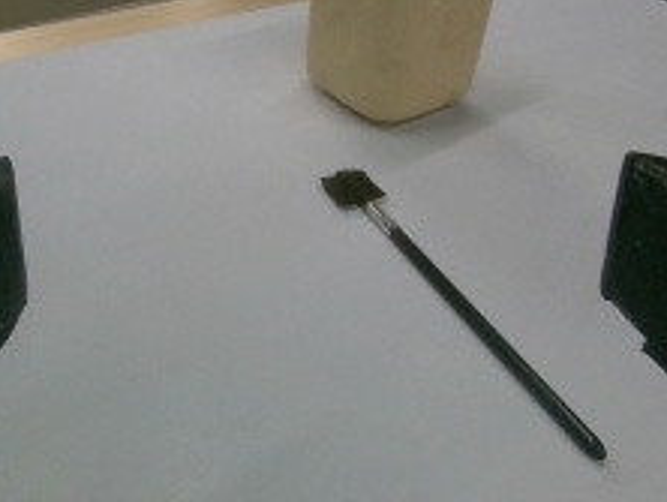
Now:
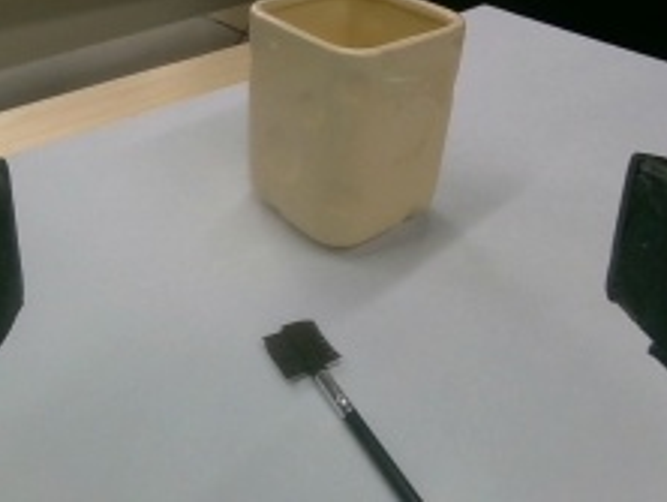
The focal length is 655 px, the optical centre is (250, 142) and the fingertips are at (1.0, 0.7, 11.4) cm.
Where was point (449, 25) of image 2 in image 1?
out of view
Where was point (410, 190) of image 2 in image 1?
[450, 77]
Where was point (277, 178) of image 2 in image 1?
[333, 59]
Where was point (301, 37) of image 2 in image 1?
out of view
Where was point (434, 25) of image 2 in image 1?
out of view
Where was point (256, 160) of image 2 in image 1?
[313, 50]
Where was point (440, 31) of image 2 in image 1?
out of view
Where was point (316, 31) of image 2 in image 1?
out of view
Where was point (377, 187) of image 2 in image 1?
[423, 67]
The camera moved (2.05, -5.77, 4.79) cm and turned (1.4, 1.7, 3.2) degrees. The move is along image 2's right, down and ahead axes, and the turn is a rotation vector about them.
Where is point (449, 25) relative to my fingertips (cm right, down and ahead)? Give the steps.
In image 1: out of view, so can't triangulate
Depth ~ 29.9 cm
Right of the camera = (x - centre x) * depth / focal length = (449 - 250) * 29.9 / 655 = 9.1 cm
Down from the camera = (y - centre y) * depth / focal length = (25 - 142) * 29.9 / 655 = -5.3 cm
From the fingertips = (right, down, depth) - fingertips = (9.1, -5.3, 29.9) - (1.0, 0.7, 11.4) = (8.1, -6.0, 18.5) cm
Would closing now pinch that exact spot? no
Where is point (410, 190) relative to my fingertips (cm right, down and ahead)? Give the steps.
In image 1: (450, 77)
Lens distortion: small
Without the rotation = (450, 77) rotated by (-1.4, -1.7, -3.2) degrees = (425, 83)
Parallax in y = 83 - 190 = -107 px
Pixels from centre = 83 - 142 = -59 px
Depth = (focal length * move down - pixels from centre * move ahead) / parallax = (655 * (-5.77) - (-59) * 4.79) / (-107) = (-3779.35 - (-282.61)) / (-107) = -3496.74 / (-107) = 32.7 cm
Right of the camera = (x - centre x) * depth / focal length = (410 - 250) * 32.7 / 655 = 8.0 cm
Down from the camera = (y - centre y) * depth / focal length = (190 - 142) * 32.7 / 655 = 2.4 cm
From the fingertips = (right, down, depth) - fingertips = (8.0, 2.4, 32.7) - (1.0, 0.7, 11.4) = (7.0, 1.7, 21.3) cm
Would closing now pinch that exact spot? no
